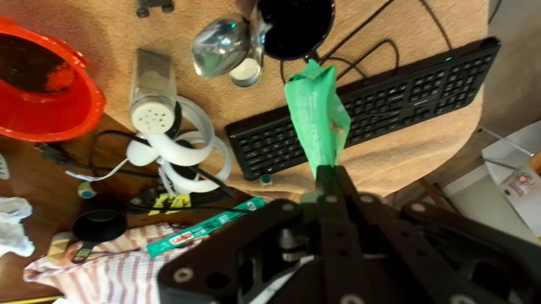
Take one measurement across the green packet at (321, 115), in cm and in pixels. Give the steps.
Physical size ≈ 3.2 cm
Edge pixels: (293, 124), (345, 109)
Apparent size = √((345 − 293)² + (124 − 109)²) = 54 px
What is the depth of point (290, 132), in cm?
49.2
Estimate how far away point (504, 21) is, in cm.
148.5
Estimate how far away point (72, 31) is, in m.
0.33
